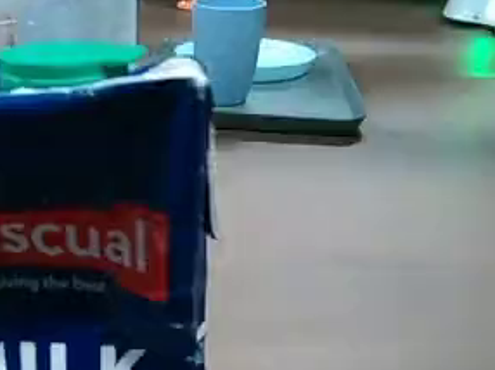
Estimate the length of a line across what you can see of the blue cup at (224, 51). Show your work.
True size ≈ 6.8 cm
Edge pixels: (194, 51), (258, 51)
Size in the image = 258 − 194 = 64 px
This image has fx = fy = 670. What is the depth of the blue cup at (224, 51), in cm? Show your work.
Depth = focal length × true size / size in the image = 670 × 6.8 / 64 = 71.2 cm
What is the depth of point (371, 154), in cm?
64.2
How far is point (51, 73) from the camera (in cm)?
14.4
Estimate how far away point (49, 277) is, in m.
0.140
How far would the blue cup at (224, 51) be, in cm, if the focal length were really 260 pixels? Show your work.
Depth = focal length × true size / size in the image = 260 × 6.8 / 64 = 27.6 cm
